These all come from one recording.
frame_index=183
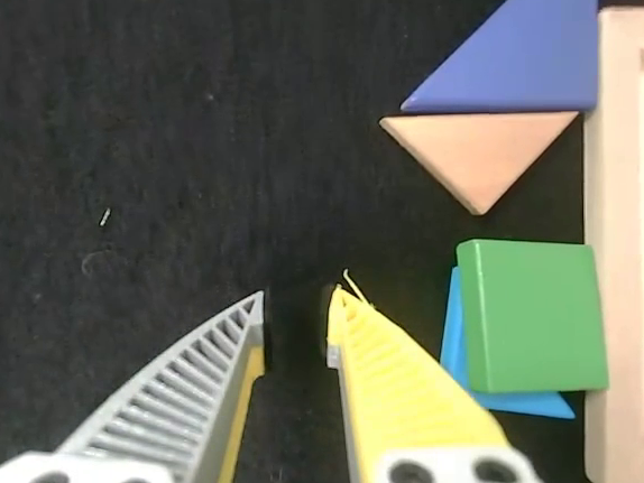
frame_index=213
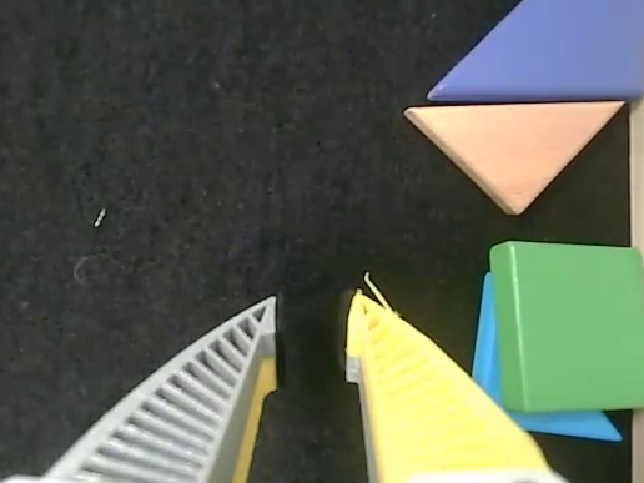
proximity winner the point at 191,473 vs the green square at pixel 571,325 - The point at 191,473.
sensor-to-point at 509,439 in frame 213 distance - 8.3 cm.
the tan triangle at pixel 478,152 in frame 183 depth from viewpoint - 12.6 cm.
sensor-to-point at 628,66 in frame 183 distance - 12.9 cm.
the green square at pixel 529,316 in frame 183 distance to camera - 12.5 cm.
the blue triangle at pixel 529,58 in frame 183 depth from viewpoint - 12.8 cm.
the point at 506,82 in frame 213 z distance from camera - 12.7 cm.
